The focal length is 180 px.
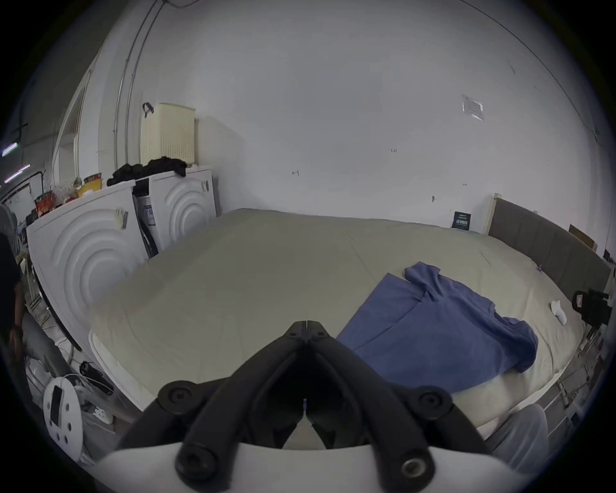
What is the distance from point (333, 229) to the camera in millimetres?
891

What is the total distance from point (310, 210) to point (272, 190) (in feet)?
0.995

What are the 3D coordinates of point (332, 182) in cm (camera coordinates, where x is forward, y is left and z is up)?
(113.9, -16.0, 42.7)

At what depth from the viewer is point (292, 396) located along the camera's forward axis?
7.6cm

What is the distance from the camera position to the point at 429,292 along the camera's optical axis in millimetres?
436

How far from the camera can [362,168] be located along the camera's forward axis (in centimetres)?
107.2

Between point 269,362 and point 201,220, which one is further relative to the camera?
point 201,220

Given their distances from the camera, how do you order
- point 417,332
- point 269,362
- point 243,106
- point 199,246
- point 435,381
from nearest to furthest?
1. point 269,362
2. point 435,381
3. point 417,332
4. point 199,246
5. point 243,106

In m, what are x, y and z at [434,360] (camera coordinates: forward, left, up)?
(0.256, -0.249, -0.223)

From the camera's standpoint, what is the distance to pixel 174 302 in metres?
0.389

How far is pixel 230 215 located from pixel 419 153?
1300 millimetres

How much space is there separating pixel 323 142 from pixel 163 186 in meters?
0.966

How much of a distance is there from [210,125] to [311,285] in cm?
141.1

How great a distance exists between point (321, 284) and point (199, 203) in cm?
98.0

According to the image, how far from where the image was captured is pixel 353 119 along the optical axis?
948mm

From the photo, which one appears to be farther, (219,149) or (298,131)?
(219,149)

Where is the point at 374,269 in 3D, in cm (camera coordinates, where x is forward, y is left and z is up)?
(56.3, -21.3, -7.1)

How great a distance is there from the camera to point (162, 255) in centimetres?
59.7

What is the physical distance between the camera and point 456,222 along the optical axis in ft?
3.558

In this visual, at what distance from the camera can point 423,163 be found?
97.9 centimetres

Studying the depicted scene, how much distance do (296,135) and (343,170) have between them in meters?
0.384

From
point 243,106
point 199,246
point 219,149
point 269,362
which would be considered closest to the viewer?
point 269,362

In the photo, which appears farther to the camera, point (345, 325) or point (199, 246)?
point (199, 246)
